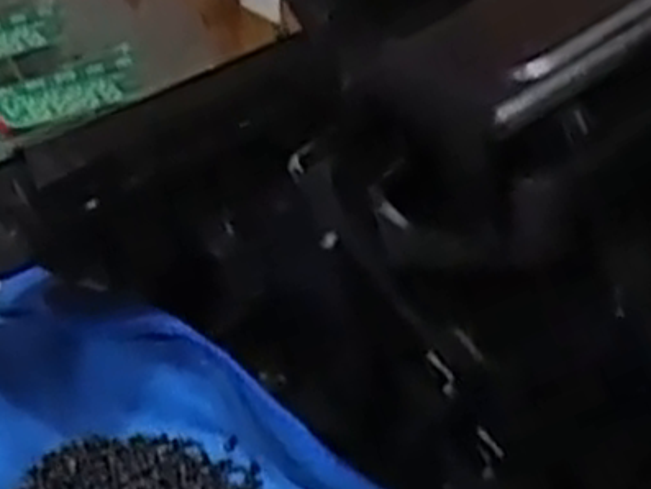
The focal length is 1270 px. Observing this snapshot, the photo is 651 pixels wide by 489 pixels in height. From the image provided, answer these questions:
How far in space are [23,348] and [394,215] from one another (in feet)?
0.715

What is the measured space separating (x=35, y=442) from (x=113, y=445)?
2.7 cm

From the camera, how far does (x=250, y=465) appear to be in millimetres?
422

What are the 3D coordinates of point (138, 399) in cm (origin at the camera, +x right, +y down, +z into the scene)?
(-6.6, 5.5, 44.4)

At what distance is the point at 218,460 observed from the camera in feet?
1.400

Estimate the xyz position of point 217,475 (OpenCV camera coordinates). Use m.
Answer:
(-0.036, 0.076, 0.418)

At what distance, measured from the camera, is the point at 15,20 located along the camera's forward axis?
2.864ft

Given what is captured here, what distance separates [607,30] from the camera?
0.261 metres

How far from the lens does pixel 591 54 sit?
0.850ft

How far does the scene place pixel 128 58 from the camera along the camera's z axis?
0.838m

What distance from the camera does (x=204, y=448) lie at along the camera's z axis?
0.434m

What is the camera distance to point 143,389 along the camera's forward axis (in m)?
0.444

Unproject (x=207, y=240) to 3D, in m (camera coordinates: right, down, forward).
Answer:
(-0.040, -0.001, 0.422)

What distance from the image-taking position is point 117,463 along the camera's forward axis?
420 millimetres

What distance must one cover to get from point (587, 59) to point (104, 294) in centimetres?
23.7
